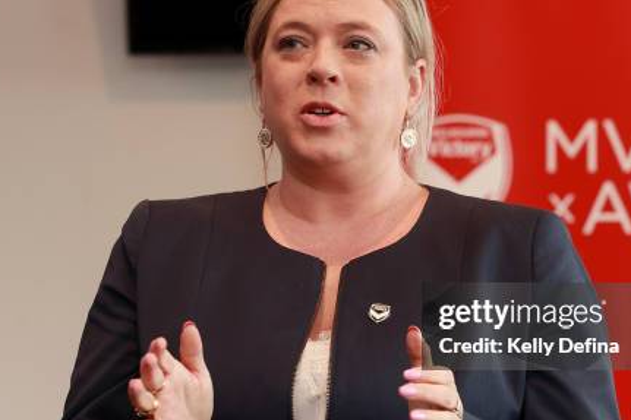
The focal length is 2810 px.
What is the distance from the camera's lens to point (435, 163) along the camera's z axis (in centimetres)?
700

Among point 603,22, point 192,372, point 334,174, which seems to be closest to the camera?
point 192,372

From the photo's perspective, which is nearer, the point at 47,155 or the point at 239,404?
the point at 239,404

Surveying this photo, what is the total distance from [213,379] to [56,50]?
3.60 metres

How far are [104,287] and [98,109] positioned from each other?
3.19m

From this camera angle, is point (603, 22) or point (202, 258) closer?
point (202, 258)

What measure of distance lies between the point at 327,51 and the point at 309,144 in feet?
0.46

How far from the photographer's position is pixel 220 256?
4.29 meters

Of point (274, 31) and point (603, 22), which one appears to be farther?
point (603, 22)

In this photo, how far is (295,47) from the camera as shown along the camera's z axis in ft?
14.1

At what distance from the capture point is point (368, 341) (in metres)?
3.97

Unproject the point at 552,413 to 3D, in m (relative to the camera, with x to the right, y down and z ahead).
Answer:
(0.33, 0.28, 3.92)

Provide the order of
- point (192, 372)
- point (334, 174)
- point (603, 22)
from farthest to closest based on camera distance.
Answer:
point (603, 22)
point (334, 174)
point (192, 372)

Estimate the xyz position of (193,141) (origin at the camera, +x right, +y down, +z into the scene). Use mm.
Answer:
(-320, -181, 7407)

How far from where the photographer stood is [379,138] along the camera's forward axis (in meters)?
4.32

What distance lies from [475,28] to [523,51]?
0.45 feet

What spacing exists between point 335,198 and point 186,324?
77 cm

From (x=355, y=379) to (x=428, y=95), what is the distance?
874 mm

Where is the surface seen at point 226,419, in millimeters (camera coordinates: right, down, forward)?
(-124, 292, 3918)

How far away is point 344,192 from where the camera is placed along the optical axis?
438 cm

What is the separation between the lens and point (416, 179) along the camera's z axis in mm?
4690

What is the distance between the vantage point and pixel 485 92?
6.99m

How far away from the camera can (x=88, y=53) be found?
24.5 feet
